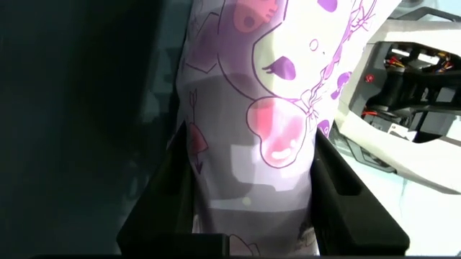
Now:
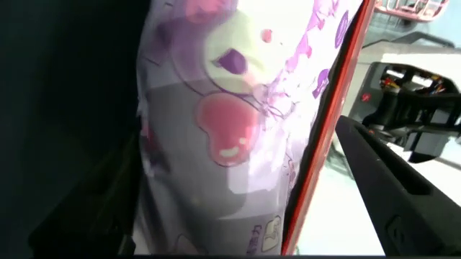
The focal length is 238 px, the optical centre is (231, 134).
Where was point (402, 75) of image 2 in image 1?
[407, 54]
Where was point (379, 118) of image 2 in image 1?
[384, 99]
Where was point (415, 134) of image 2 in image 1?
[421, 113]
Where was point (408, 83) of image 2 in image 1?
[414, 61]
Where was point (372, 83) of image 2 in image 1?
[376, 64]
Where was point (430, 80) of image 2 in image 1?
[437, 58]
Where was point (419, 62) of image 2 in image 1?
[425, 40]
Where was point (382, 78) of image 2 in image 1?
[386, 58]
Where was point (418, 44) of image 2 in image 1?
[425, 21]
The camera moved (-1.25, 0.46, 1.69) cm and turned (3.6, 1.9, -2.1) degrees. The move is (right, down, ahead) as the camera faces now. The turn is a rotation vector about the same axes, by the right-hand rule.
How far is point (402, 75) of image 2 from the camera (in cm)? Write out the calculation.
In image 1: (407, 54)
Lens distortion: small
Without the rotation = (407, 54) rotated by (-3.6, -1.9, 2.1) degrees = (395, 78)
Parallax in x = 395 − 402 = -7 px, too small to triangulate
Depth ≈ 82.9 cm
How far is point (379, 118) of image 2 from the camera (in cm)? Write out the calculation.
In image 1: (384, 99)
Lens distortion: small
Without the rotation = (384, 99) rotated by (-3.6, -1.9, 2.1) degrees = (373, 120)
Parallax in x = 373 − 379 = -6 px, too small to triangulate
Depth ≈ 82.3 cm
